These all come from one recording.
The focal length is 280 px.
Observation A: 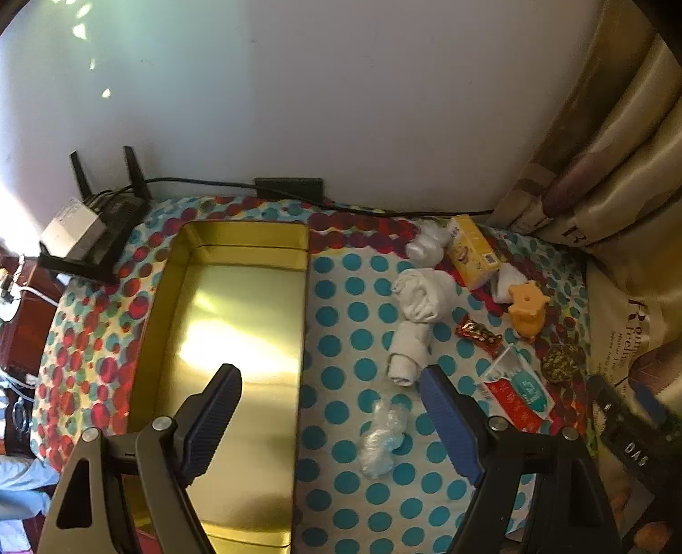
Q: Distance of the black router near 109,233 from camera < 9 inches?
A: no
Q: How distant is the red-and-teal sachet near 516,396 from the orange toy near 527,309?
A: 3.9 inches
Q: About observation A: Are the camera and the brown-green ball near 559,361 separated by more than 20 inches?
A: no
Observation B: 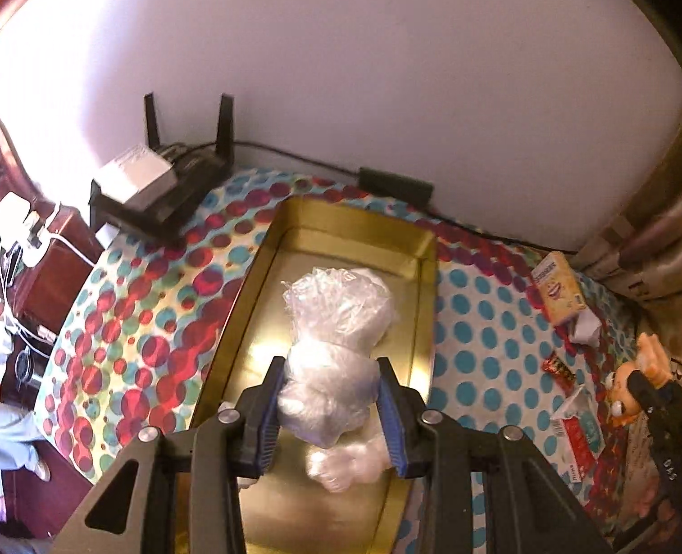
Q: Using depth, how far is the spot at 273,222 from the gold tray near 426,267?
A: 6.0 inches
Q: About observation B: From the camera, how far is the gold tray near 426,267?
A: 10.4 inches
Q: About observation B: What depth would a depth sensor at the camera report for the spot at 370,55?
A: 8.6 inches
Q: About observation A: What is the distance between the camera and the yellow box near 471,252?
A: 12.3 inches
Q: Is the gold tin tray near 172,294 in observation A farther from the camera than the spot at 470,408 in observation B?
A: yes
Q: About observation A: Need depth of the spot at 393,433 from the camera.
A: 8.3 inches
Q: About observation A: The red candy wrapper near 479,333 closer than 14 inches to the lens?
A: yes
